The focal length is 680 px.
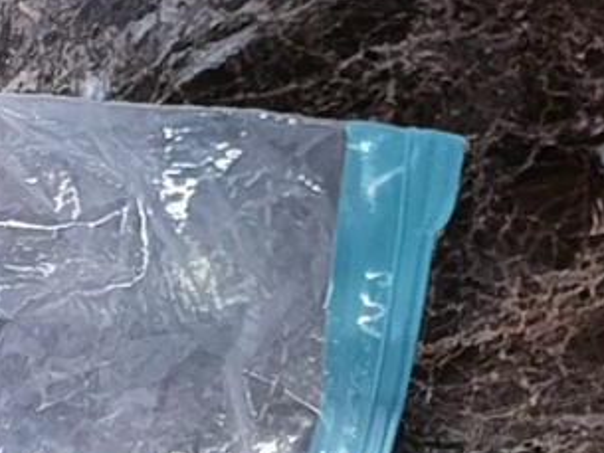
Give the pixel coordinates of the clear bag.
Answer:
(68, 285)

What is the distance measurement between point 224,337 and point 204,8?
0.216 ft

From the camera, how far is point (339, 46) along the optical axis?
123mm

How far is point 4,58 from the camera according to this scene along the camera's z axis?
0.158 metres

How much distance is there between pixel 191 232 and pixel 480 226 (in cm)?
5.2

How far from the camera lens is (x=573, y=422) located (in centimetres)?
11.3

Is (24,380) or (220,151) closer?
(220,151)

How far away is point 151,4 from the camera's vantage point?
0.454ft

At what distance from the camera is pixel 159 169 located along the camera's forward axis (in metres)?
0.126

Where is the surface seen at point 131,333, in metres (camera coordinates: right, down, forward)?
(-0.035, 0.022, 0.136)

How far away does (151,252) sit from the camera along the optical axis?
13.0 cm

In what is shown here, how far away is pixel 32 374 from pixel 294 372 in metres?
0.067

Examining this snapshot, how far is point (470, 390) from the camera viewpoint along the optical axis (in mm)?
120

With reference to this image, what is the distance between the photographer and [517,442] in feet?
0.385

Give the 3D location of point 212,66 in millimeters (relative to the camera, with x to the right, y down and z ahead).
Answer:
(-18, -32, 134)

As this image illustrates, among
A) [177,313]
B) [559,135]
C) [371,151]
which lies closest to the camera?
[371,151]

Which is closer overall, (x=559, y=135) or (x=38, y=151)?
(x=559, y=135)
